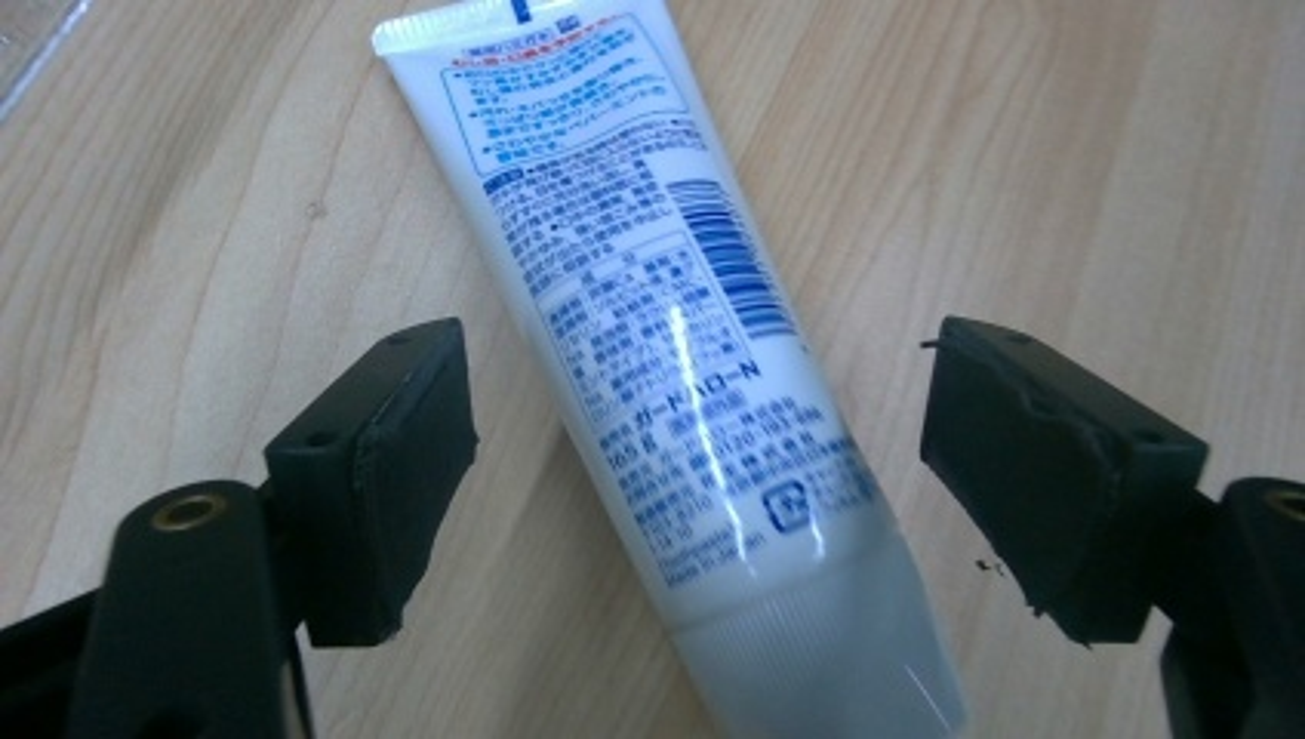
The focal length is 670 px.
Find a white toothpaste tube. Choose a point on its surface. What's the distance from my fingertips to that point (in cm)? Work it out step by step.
Where the fingertips would meet: at (712, 381), depth ≈ 11.2 cm
White toothpaste tube: at (549, 87), depth ≈ 13.1 cm
Forward = object depth - fingertip depth = 13.1 - 11.2 = 1.9 cm
Right of the fingertips ≈ -3.0 cm
Down from the fingertips ≈ -5.8 cm
Distance = sqrt(forward^2 + right^2 + down^2) = sqrt(1.9^2 + (-3.0)^2 + (-5.8)^2) = 6.8 cm
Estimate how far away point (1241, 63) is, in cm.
15.6
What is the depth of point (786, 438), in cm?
9.6
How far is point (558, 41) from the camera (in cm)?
13.7
